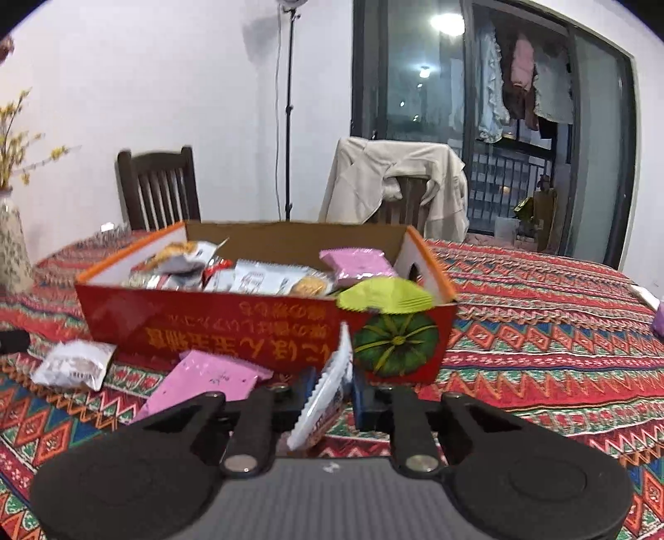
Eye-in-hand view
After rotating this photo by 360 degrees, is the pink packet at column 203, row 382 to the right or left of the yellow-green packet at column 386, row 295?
left
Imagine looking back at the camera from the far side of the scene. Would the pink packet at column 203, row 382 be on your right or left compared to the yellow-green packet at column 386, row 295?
right
